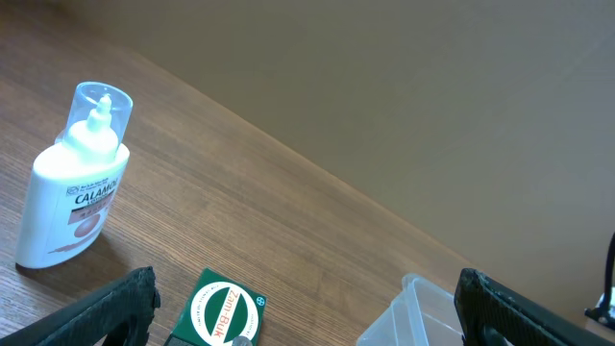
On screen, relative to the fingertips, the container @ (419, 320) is lower.
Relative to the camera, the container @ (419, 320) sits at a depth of 0.24 m.
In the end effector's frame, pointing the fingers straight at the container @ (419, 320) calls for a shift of 0.09 m right and 0.14 m down.
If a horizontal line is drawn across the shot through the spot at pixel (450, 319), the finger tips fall above it.
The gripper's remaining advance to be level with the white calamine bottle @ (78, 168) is 0.10 m.
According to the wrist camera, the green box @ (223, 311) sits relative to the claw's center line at 0.13 m down.
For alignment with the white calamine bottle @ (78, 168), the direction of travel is left.
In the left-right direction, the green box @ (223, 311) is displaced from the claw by 0.06 m left.
